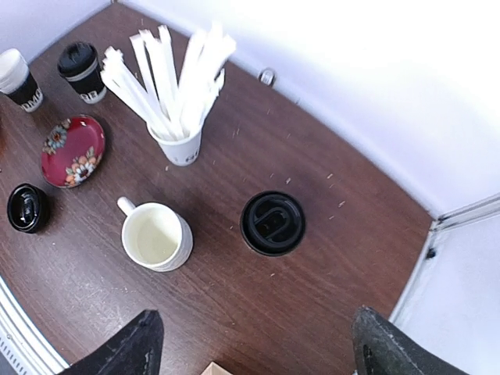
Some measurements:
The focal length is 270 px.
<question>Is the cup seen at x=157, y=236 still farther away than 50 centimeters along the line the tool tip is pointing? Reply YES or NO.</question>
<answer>NO</answer>
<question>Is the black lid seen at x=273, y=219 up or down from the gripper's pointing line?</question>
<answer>down</answer>
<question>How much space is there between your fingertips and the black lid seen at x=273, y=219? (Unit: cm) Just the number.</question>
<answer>25.0</answer>
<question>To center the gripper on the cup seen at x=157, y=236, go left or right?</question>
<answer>left</answer>
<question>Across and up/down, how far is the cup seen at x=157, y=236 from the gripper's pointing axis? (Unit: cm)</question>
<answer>15.5 to the left, 14.4 down</answer>
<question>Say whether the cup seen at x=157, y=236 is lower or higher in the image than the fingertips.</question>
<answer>higher</answer>
